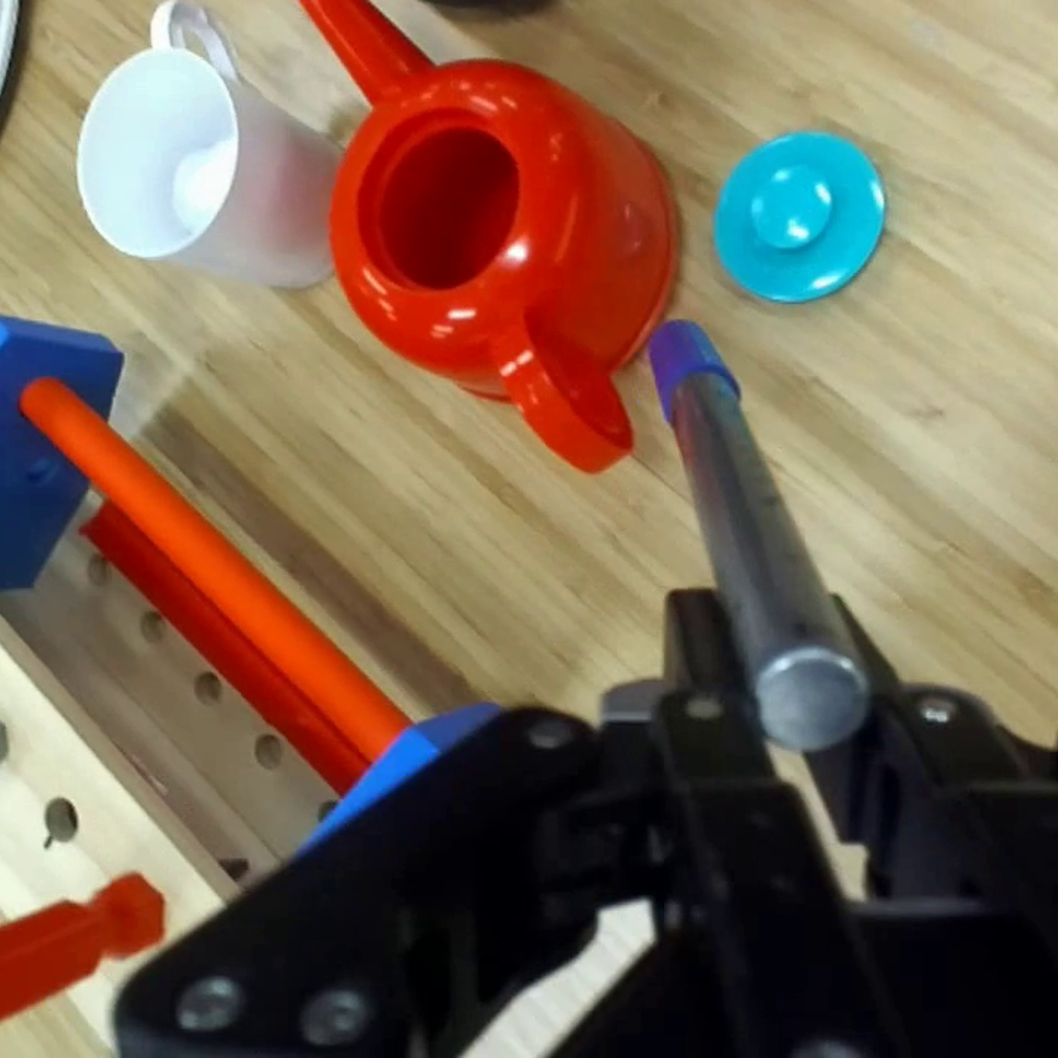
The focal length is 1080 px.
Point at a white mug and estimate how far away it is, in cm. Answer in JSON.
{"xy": [262, 207], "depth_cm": 37.9}
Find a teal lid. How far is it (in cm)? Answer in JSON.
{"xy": [798, 215], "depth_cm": 35.8}
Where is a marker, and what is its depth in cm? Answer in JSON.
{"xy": [754, 516], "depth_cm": 17.2}
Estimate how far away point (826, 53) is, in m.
0.372
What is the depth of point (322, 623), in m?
0.456
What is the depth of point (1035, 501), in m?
0.348
